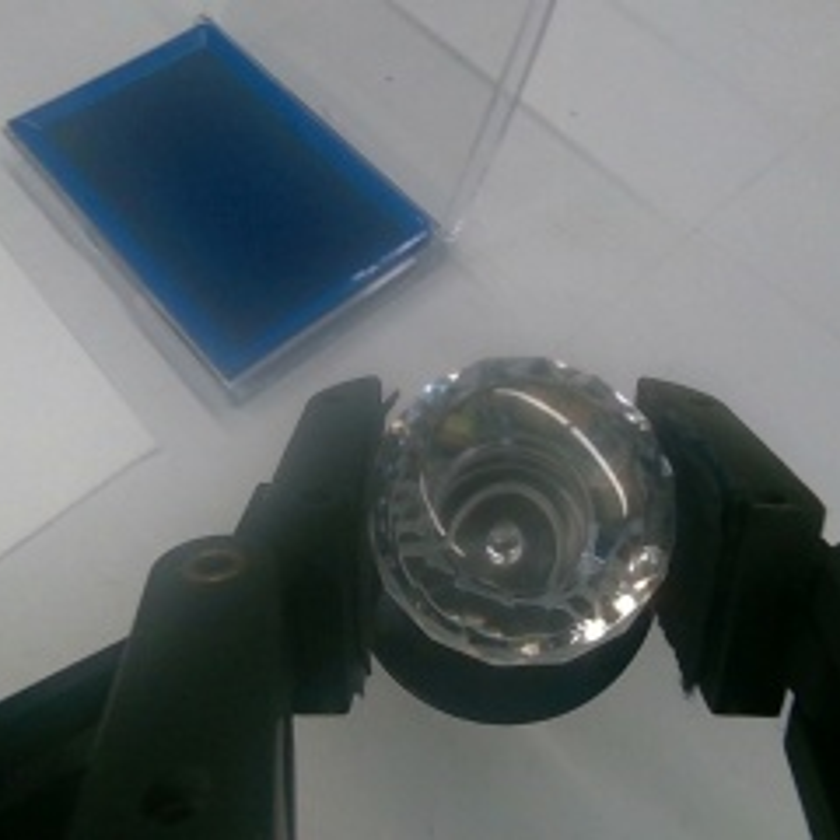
Q: Set the gripper width for the blue case at (253, 222): how wide is it? Report lengths in mm. Just the number.
A: 84
Q: what depth is the blue case at (253, 222) at
Report lengths in mm. Just the number.
A: 249
